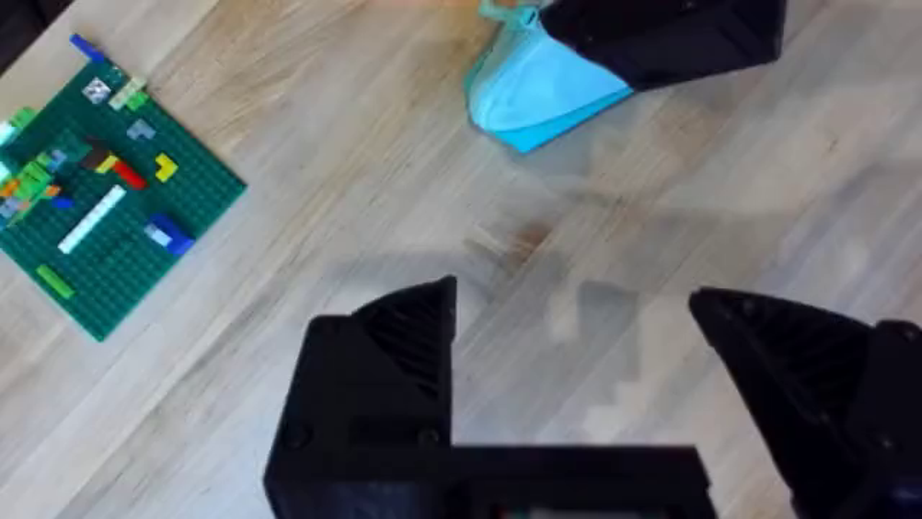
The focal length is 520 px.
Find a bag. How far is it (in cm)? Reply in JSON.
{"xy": [540, 94], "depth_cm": 35.9}
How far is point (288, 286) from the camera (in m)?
0.40
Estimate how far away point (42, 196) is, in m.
0.38
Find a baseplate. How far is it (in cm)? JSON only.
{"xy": [103, 216], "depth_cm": 40.0}
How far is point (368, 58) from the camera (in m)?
0.41
